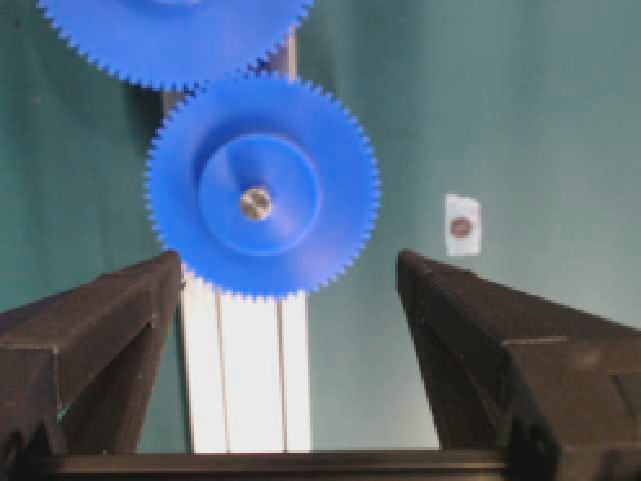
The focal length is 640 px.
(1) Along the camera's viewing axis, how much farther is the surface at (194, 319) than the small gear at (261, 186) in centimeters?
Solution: Around 5.6 cm deeper.
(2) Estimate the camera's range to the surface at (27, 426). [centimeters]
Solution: I'd estimate 9.1 cm.
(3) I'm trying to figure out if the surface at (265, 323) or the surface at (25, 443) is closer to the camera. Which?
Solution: Looks like the surface at (25, 443).
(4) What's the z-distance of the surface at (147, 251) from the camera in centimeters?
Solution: Close to 33.8 cm.
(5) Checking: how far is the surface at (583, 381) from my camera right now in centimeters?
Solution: About 8.9 cm.
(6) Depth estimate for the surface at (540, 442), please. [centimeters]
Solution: 8.4 cm from the camera.
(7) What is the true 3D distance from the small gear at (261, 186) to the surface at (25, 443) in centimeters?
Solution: About 18.1 cm, straight-line.
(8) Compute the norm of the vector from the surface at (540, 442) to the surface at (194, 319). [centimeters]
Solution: Approximately 25.2 cm.
